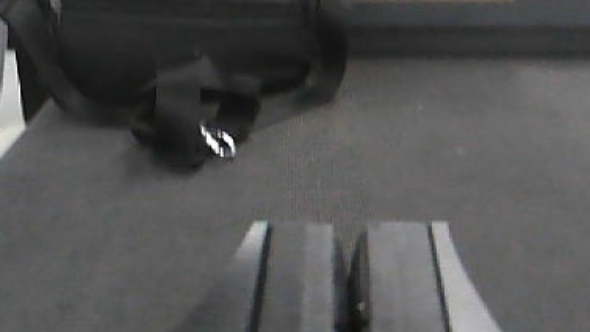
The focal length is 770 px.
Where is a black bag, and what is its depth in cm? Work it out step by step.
Location: (161, 41)
Opposite edges: (15, 44), (343, 67)
Size in the image = sqrt((343 - 15)^2 + (67 - 44)^2) = 329 px
Actual size ≈ 33.0 cm
Depth = focal length * actual size / size in the image = 770 * 33.0 / 329 = 77.2 cm
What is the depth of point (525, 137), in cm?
73.7
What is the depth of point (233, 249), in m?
0.545
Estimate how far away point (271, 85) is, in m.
0.825
